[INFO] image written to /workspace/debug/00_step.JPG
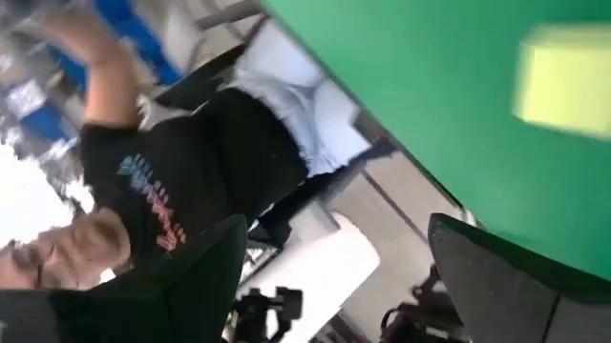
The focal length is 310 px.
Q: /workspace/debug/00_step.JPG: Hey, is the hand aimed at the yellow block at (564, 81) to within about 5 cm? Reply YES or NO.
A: NO
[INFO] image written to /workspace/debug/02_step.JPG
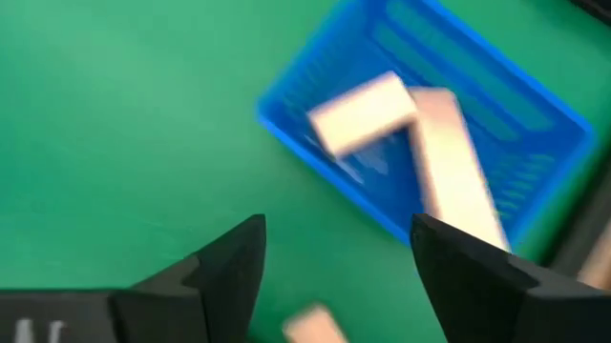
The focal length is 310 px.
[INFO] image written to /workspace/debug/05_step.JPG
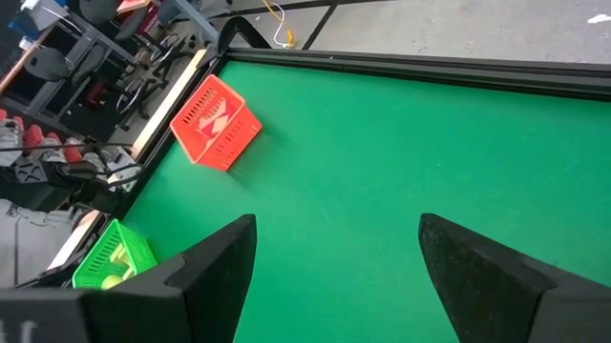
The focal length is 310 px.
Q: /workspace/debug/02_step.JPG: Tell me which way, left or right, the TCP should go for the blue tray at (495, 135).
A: To grasp the blue tray at (495, 135), the jaws have to slide right.
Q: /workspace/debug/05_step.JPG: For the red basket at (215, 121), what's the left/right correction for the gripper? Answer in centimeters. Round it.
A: The side-to-side move that centers the gripper on the red basket at (215, 121) is 15 cm left.
